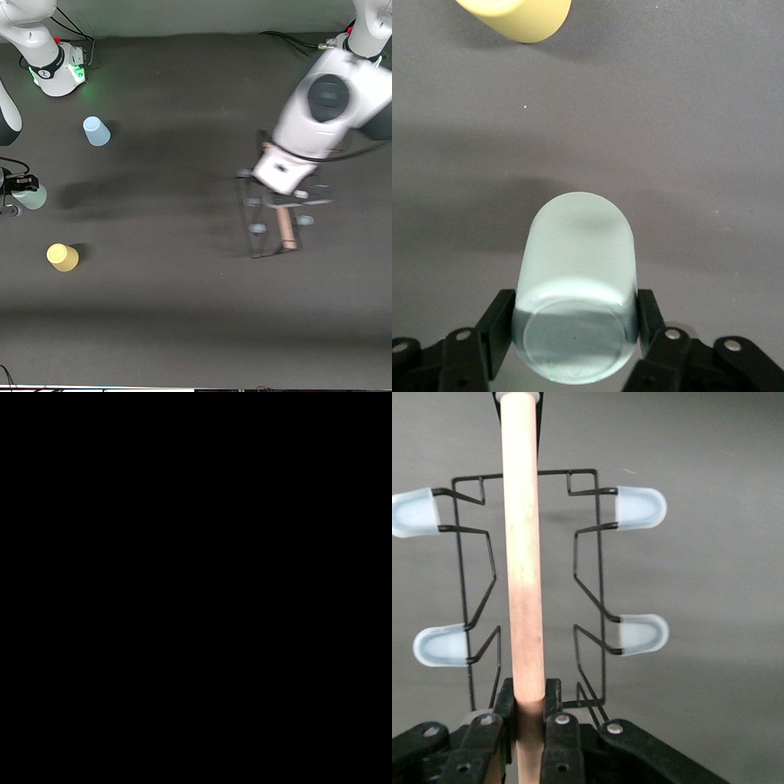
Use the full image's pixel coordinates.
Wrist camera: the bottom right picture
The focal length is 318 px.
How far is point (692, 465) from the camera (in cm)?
40.6
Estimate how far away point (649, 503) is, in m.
0.149
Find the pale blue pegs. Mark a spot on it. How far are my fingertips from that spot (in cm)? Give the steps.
Where the fingertips would meet: pixel (532, 711), depth: about 16.4 cm
Pale blue pegs: pixel (409, 514), depth: about 14.4 cm
Ahead = object depth - fingertip depth = 14.4 - 16.4 = -2.0 cm
Right of the fingertips: about -5.5 cm
Down from the fingertips: about -9.8 cm
Total distance = sqrt(ahead^2 + right^2 + down^2) = sqrt((-2.0)^2 + (-5.5)^2 + (-9.8)^2) = 11.4 cm
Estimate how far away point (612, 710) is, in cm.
46.4
